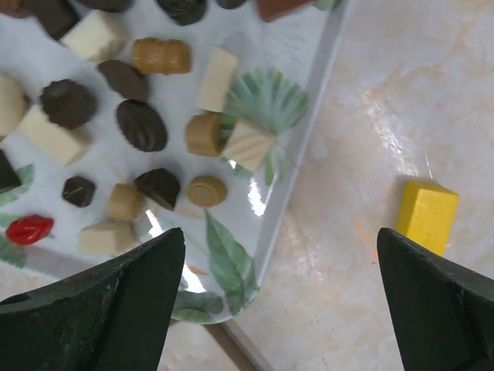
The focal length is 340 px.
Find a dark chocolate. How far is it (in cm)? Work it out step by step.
Position in the image: (156, 183)
Edges: (144, 174), (177, 197)
Apparent span = √((177 − 144)² + (197 − 174)²) = 40 px
True span ≈ 2.4 cm
Depth = focal length × true span / apparent span = 340 × 2.4 / 40 = 20.4 cm
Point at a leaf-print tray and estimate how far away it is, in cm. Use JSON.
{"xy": [283, 49], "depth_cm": 20.2}
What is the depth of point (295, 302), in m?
0.244
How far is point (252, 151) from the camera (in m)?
0.202
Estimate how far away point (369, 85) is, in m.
0.209
